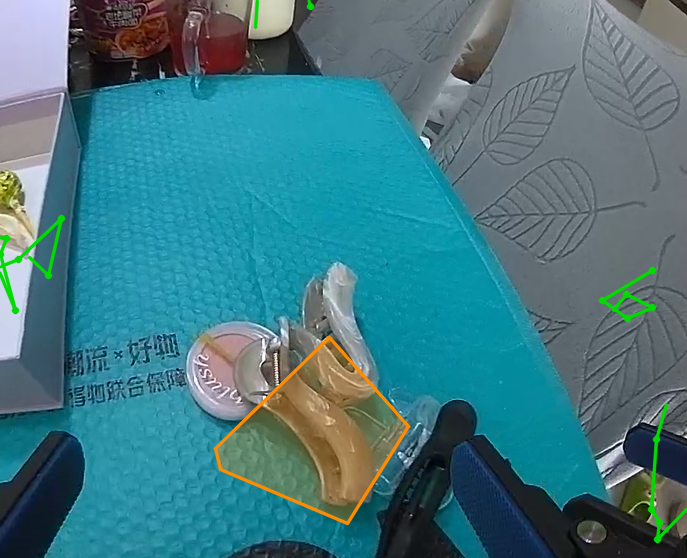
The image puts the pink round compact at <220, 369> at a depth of twenty-two centimetres.
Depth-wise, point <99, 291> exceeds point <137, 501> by six centimetres.
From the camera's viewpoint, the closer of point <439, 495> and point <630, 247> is point <439, 495>.
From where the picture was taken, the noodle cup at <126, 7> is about thirty-six centimetres away.
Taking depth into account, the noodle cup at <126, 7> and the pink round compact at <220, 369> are thirty-nine centimetres apart.
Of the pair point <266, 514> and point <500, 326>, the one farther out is point <500, 326>.
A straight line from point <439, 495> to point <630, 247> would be twenty-eight centimetres long.
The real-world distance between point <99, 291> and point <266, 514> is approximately sixteen centimetres.
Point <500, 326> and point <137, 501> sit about twenty-four centimetres from each other.
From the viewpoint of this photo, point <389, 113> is thirty-nine centimetres away.
